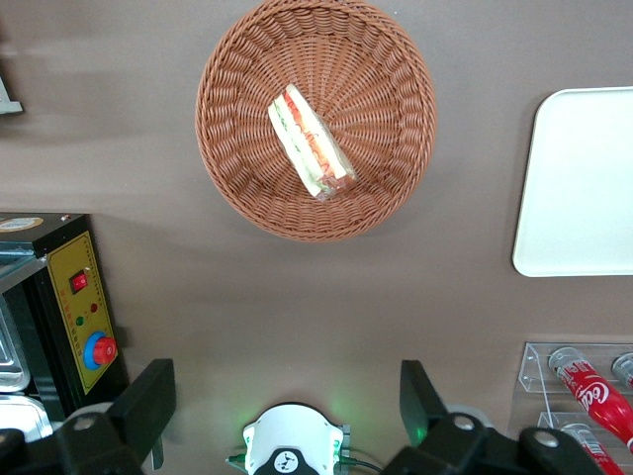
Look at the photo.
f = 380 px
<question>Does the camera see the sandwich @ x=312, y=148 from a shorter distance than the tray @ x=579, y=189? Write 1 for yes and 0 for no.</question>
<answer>1</answer>
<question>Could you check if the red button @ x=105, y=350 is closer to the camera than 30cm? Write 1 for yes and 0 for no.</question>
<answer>0</answer>
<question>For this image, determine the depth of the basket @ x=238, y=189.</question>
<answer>Looks like 51cm.</answer>
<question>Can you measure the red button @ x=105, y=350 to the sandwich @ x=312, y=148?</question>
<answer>Just about 47cm.</answer>
